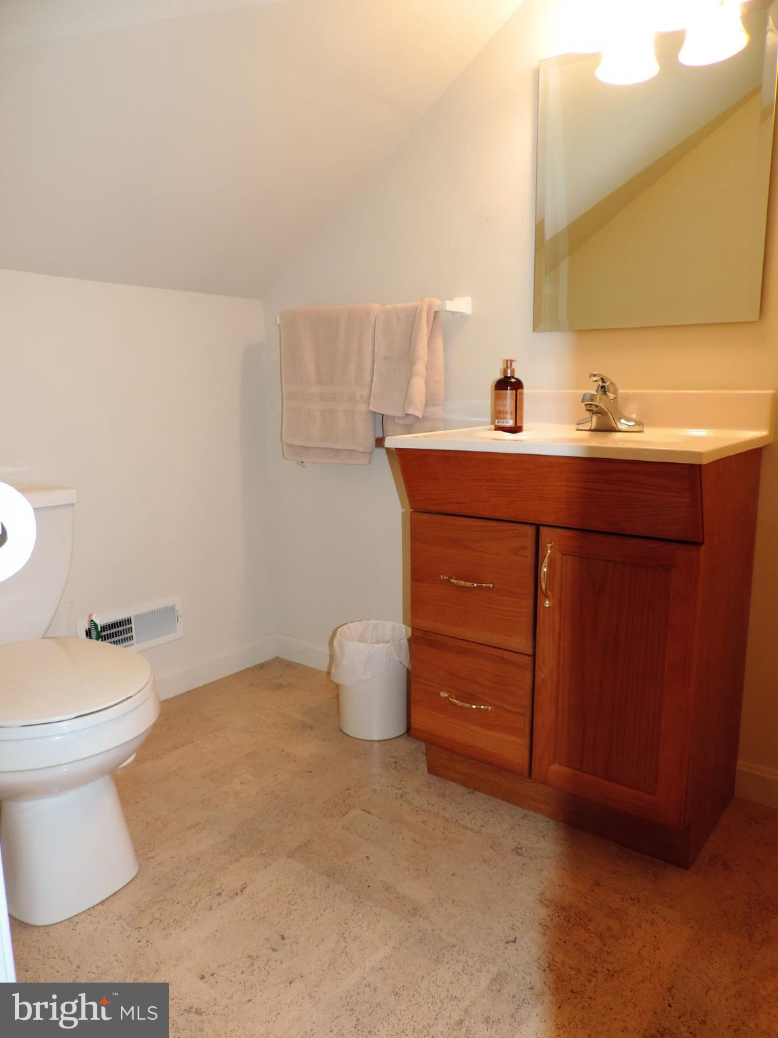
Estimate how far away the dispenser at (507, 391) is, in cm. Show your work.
Edge pixels: (507, 358), (507, 432)
Real size ≈ 17.1 cm
Size in the image = 432 − 358 = 74 px
Focal length ≈ 720 px
Depth = focal length × real size / size in the image = 720 × 17.1 / 74 = 166.4 cm
